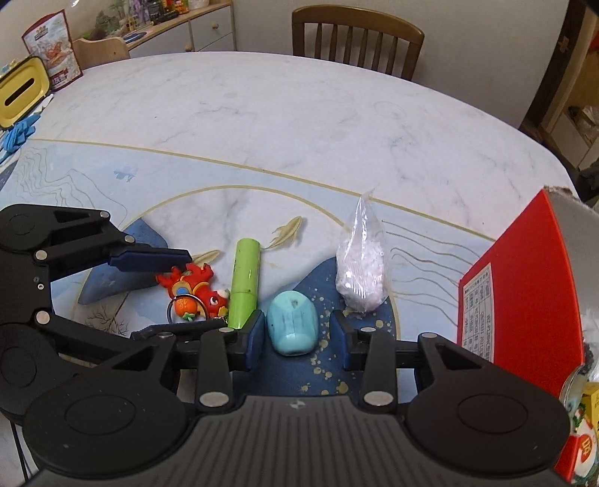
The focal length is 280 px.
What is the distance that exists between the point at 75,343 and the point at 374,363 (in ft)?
0.384

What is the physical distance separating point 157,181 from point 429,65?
3.556 ft

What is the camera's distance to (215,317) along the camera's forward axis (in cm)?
16.7

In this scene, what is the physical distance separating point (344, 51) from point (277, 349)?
1051mm

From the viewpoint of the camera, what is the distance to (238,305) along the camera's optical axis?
0.166 meters

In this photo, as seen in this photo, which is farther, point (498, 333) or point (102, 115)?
point (102, 115)

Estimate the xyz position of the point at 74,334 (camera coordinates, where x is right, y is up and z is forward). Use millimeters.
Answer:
(-96, -37, 89)

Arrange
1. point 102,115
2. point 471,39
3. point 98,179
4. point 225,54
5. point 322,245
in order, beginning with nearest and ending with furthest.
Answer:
point 322,245
point 98,179
point 102,115
point 225,54
point 471,39

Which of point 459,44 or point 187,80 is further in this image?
point 459,44

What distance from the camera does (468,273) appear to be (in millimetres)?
179

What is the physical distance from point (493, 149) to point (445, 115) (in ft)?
0.276

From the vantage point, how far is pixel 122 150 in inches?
10.84

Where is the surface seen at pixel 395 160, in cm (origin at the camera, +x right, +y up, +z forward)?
(10.1, 9.2, 26.4)

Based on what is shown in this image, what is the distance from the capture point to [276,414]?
0.170ft

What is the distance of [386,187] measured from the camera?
243mm

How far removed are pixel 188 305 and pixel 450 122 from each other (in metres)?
0.383

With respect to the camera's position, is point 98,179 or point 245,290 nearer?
point 245,290

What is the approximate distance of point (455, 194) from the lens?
0.797ft

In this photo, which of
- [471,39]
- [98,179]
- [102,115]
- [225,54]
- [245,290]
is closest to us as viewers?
[245,290]

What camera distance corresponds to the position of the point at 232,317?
6.43 inches

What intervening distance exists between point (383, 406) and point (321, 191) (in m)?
0.202

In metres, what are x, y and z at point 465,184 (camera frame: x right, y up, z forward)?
(0.179, 0.069, 0.252)

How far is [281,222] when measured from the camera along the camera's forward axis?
21.9 cm
